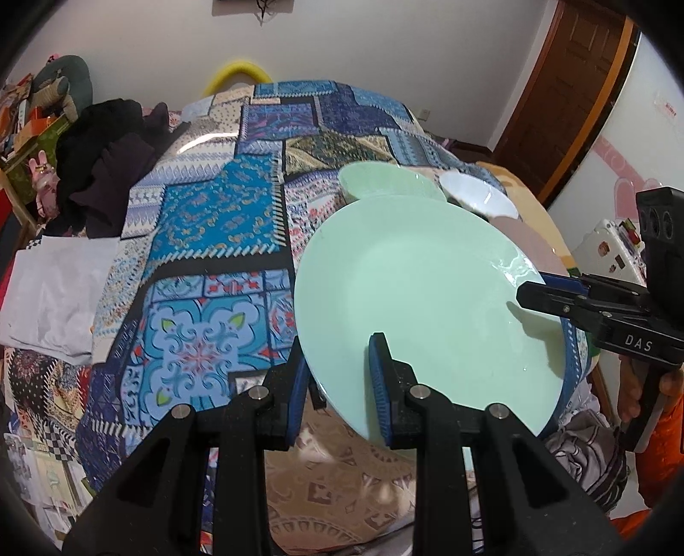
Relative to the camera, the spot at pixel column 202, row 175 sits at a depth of 450mm.
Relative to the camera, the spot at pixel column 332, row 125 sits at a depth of 571mm.
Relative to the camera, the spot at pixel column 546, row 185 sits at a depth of 1046mm.
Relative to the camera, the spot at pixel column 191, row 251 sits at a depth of 277mm.
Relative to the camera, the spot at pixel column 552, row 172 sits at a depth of 1407mm.
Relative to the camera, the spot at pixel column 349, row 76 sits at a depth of 1246mm.
